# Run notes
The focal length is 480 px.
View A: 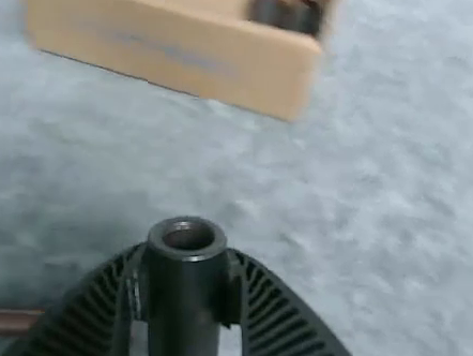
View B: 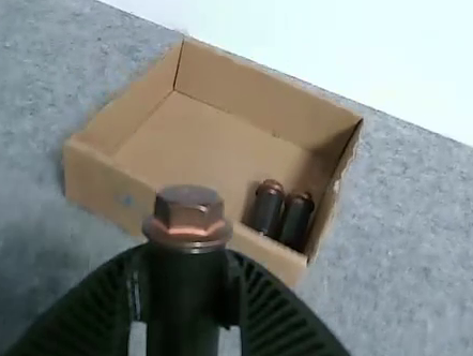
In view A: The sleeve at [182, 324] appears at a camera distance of 11 centimetres.
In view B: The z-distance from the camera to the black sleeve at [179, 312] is 11 centimetres.
